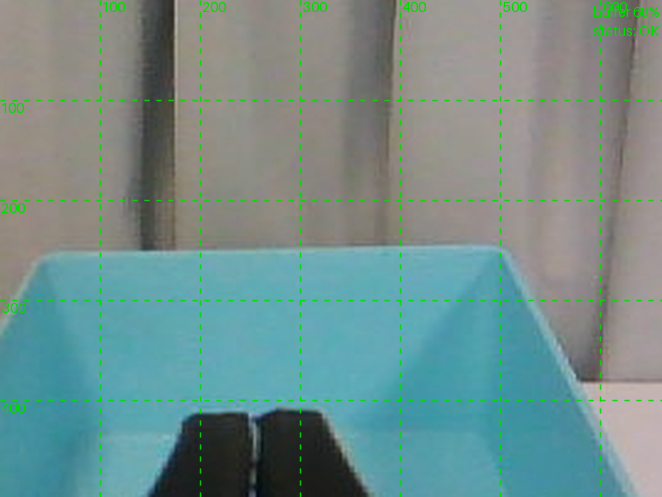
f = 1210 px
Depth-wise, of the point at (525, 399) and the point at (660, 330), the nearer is the point at (525, 399).
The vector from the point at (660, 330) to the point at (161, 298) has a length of 28 centimeters.
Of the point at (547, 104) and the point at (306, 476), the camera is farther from the point at (547, 104).
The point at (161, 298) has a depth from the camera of 61 centimeters.
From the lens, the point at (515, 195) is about 64 centimeters away.
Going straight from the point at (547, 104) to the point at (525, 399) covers 17 centimeters.
